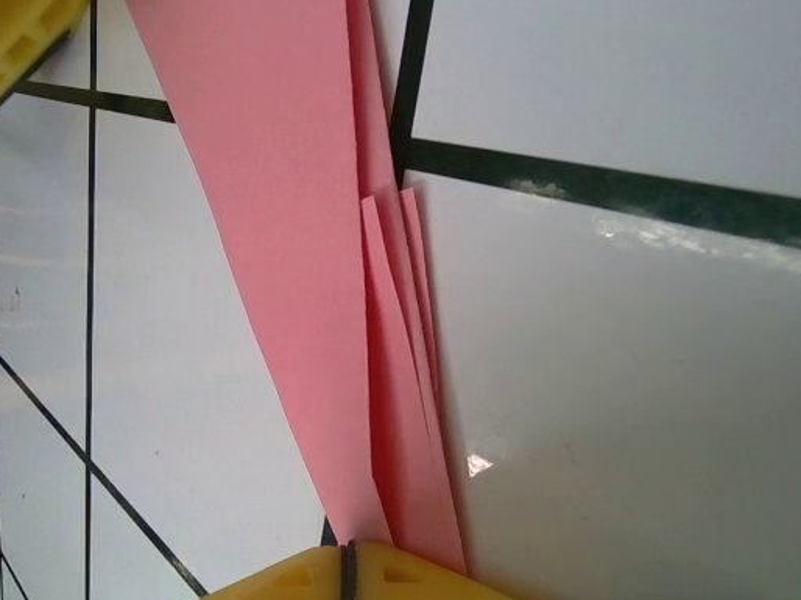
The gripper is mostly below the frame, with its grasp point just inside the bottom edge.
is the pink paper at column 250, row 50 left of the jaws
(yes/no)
Yes
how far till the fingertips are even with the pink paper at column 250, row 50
4.0 centimeters
